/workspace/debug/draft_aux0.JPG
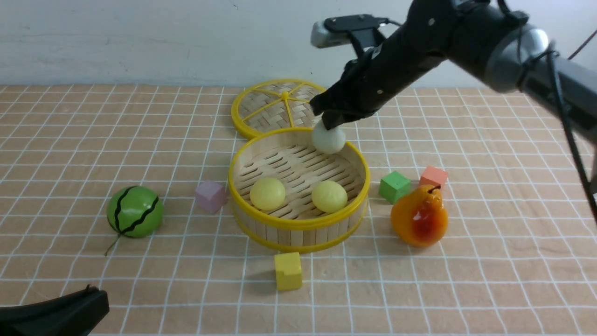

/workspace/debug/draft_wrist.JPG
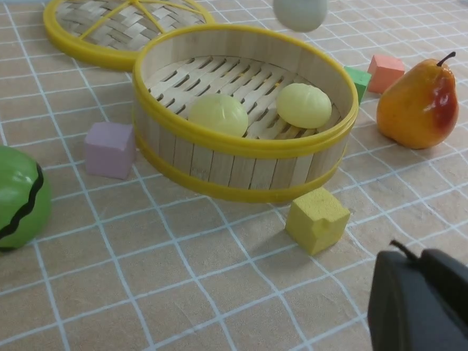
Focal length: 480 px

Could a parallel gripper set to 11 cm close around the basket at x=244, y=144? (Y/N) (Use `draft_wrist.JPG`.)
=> N
